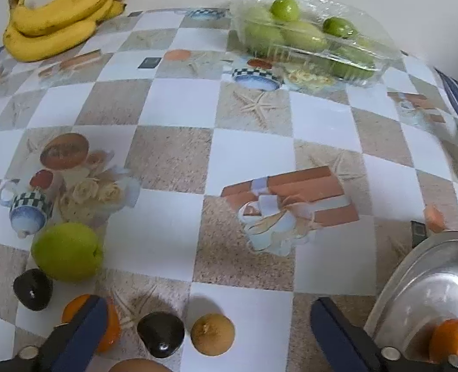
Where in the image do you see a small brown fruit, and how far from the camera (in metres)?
(213, 333), 0.122 metres

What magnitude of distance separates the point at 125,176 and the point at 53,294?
104 millimetres

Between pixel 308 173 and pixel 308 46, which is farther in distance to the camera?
pixel 308 46

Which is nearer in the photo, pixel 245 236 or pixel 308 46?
pixel 245 236

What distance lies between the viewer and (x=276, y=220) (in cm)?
17.7

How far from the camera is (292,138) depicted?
0.212m

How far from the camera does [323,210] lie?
0.600 feet

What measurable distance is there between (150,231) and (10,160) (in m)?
0.172

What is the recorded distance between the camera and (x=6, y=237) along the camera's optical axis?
0.516 ft

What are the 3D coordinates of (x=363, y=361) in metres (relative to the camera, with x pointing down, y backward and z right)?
(0.052, -0.061, 0.044)

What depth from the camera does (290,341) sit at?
14.0 centimetres

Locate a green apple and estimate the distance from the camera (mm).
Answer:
(66, 251), 128 mm

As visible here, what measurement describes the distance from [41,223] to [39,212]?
11mm

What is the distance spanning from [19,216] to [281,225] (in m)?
0.210

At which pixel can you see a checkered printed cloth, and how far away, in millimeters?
[244, 161], 198 millimeters

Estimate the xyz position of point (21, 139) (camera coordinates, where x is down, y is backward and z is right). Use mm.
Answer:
(-56, -204, -208)

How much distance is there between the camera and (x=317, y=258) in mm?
166

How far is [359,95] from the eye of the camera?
9.92 inches

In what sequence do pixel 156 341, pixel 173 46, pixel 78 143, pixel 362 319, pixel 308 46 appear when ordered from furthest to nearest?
1. pixel 173 46
2. pixel 308 46
3. pixel 78 143
4. pixel 362 319
5. pixel 156 341

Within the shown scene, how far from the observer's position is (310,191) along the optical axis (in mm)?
189
